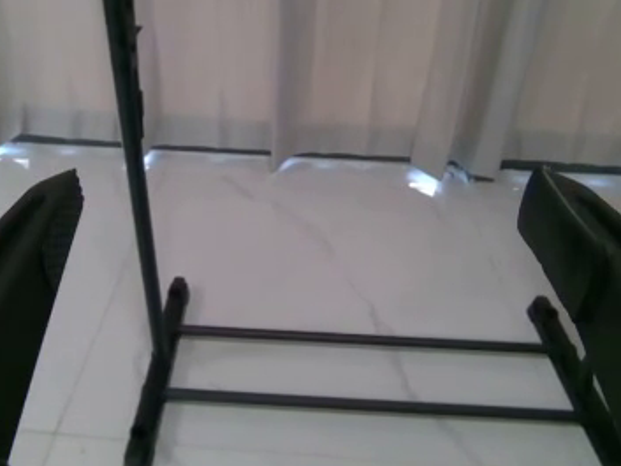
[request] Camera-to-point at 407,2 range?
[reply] 137.0 centimeters
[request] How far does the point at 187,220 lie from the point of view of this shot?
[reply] 133.8 centimeters
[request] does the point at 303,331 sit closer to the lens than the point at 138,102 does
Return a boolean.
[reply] False
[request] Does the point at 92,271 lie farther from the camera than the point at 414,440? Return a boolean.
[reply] True
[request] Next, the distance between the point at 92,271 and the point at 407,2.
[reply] 96.3 centimeters
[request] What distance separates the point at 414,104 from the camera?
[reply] 153.4 centimeters
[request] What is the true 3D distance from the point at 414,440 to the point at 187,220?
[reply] 70.7 centimeters
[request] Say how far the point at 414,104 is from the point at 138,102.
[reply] 100.0 centimeters
